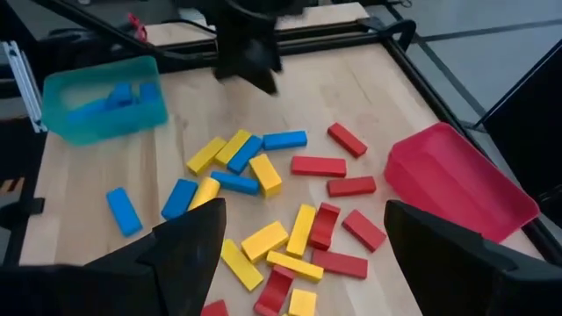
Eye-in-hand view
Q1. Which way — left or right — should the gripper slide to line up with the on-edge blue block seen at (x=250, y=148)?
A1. Left.

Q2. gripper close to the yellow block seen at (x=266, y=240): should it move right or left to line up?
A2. Left.

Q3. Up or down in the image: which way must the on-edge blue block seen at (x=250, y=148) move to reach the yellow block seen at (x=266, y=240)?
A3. Down.

